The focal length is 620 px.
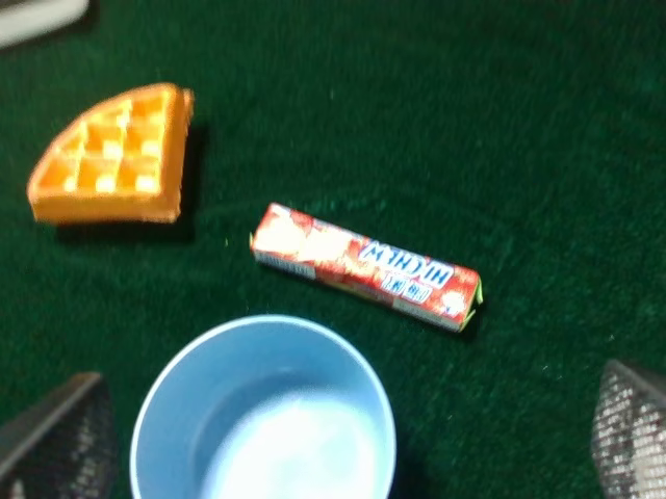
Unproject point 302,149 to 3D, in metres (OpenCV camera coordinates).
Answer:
(-0.018, -0.068, 0.405)

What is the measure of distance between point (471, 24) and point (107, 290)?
0.991ft

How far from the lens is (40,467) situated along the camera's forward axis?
8.7 cm

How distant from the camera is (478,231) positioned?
0.37 metres

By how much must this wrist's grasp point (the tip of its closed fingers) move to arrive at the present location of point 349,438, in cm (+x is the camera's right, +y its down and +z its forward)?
(0.5, 6.3, 20.1)

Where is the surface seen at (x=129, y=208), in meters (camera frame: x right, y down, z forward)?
(-0.115, -0.026, 0.362)

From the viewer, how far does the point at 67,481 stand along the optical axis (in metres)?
0.10

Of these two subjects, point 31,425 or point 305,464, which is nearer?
point 31,425

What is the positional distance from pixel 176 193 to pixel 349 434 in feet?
0.56

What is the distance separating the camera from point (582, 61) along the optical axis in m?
0.42

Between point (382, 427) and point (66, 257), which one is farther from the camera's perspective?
point (66, 257)

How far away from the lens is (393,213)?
38.0 centimetres

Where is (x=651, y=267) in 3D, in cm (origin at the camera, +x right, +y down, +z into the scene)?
(17.9, 0.8, 35.4)

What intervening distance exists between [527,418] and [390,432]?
9.1cm

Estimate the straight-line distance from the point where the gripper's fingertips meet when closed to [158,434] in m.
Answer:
0.19

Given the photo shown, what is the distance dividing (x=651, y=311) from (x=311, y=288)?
0.610 feet

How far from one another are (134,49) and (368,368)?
0.31 meters

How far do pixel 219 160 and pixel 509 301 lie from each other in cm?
20.0

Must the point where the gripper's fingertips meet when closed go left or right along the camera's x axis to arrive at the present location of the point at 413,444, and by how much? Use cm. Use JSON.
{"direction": "right", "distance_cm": 3.7}

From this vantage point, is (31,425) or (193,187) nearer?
(31,425)

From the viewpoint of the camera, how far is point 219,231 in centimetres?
38.2

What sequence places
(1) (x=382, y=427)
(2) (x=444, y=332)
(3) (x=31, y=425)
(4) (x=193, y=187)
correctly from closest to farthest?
(3) (x=31, y=425), (1) (x=382, y=427), (2) (x=444, y=332), (4) (x=193, y=187)

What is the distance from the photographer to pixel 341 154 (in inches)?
15.80

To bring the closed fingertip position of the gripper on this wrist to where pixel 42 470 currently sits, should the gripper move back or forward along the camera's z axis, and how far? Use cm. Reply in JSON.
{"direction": "back", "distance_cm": 3.2}

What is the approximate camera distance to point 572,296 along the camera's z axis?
34.9cm

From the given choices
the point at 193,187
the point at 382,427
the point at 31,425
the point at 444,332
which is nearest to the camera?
the point at 31,425

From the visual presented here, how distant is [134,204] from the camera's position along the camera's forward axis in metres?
0.36
